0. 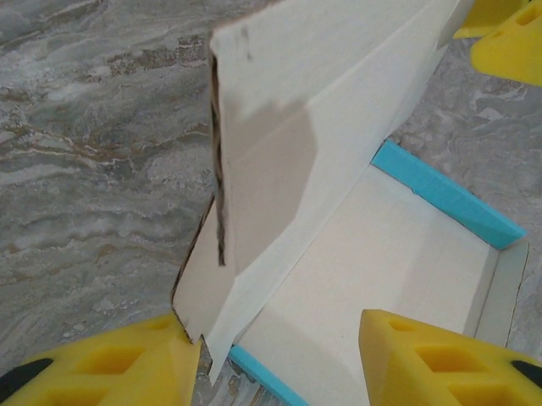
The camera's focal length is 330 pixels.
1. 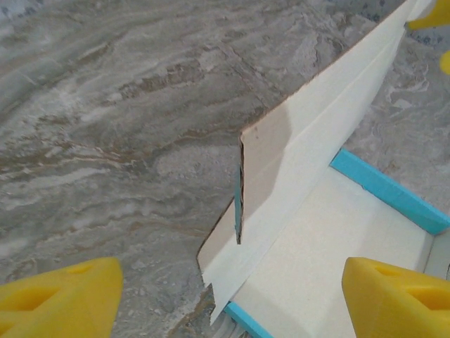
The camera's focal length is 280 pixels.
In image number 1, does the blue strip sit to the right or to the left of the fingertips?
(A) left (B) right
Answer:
B
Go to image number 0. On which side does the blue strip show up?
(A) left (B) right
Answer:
B
